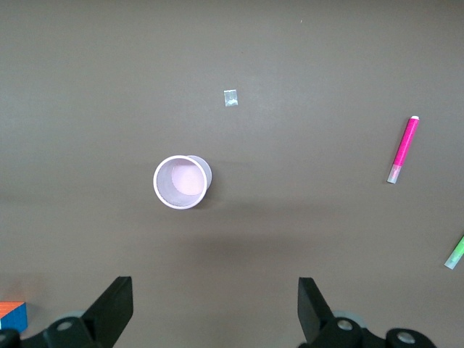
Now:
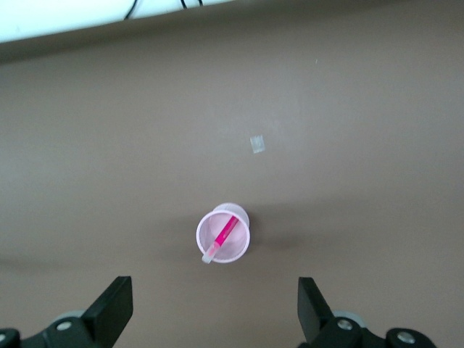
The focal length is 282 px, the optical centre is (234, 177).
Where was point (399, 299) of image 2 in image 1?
[343, 269]
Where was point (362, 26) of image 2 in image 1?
out of view
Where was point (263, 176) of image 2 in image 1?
[231, 131]
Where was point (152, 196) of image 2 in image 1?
[117, 137]
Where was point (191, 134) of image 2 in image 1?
[164, 77]
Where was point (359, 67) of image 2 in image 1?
[342, 35]
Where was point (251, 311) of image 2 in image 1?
[201, 264]
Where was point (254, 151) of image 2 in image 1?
[226, 104]
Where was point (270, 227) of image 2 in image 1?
[231, 183]
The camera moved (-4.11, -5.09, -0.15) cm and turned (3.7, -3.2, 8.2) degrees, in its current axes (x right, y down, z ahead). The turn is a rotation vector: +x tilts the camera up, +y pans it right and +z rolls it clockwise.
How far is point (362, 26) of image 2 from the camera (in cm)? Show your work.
In image 1: out of view, so can't triangulate
Depth ≈ 50.5 cm
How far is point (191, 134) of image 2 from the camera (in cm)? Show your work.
In image 1: (164, 77)
Lens distortion: small
Corrected for the turn = (164, 77) rotated by (-3.7, 3.2, -8.2) degrees = (170, 108)
Shift in y = 108 - 134 = -26 px
Pixels from centre = 108 - 177 = -69 px
Depth = (focal length × move down - pixels from centre × move ahead) / shift = (282 × (-5.09) - (-69) × (-0.15)) / (-26) = (-1435.38 - 10.35) / (-26) = -1445.73 / (-26) = 55.6 cm
